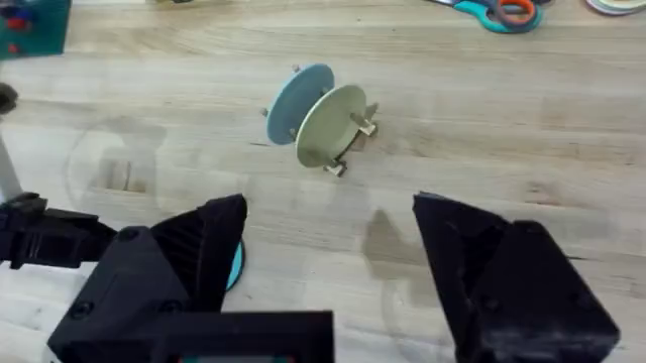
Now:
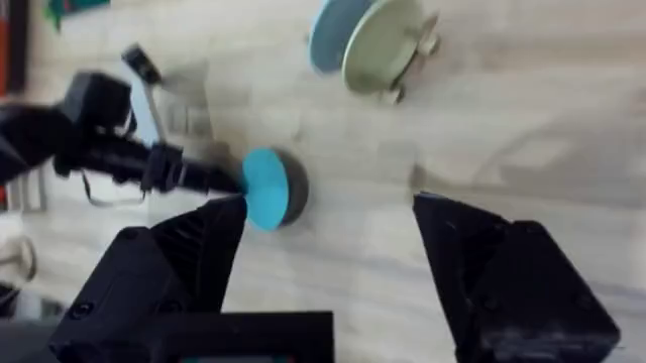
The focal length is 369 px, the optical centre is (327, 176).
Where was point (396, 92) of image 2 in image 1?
[339, 167]
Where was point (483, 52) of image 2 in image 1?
[413, 140]
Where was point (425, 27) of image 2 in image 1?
[367, 113]
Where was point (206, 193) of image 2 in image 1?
hidden
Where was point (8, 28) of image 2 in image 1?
out of view
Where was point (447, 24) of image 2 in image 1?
[383, 115]
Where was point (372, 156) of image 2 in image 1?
[315, 224]
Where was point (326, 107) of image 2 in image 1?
[273, 175]
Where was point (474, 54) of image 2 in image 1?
[406, 141]
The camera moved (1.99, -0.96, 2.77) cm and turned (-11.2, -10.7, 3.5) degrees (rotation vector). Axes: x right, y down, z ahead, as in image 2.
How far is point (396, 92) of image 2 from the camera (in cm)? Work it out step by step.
Same point in image 1: (339, 167)
Lens distortion: small
With the camera's turn undone = (339, 167) rotated by (11.2, 10.7, -3.5) degrees = (408, 89)
Shift in x = 408 − 396 = 12 px
Pixels from centre = 408 − 327 = 81 px
Depth = (focal length × move right − pixels from centre × move ahead) / shift = (369 × 1.99 − 81 × 2.77) / 12 = (734.31 − 224.37) / 12 = 509.94 / 12 = 42.5 cm
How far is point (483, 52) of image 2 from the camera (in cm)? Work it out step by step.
Same point in image 1: (413, 140)
Lens distortion: small
With the camera's turn undone = (413, 140) rotated by (11.2, 10.7, -3.5) degrees = (491, 52)
Shift in x = 491 − 483 = 8 px, too small to triangulate
Depth ≈ 40.4 cm
